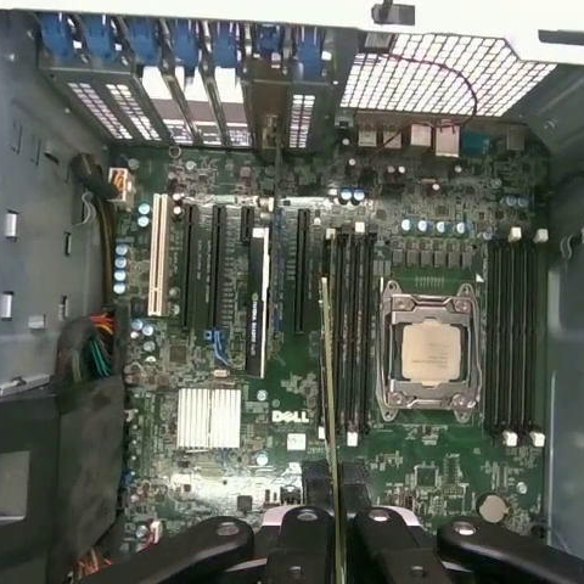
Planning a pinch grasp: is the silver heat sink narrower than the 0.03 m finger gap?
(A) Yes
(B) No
B
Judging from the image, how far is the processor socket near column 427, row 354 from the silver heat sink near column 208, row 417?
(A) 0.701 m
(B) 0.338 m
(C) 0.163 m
C
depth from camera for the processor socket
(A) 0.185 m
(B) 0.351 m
B
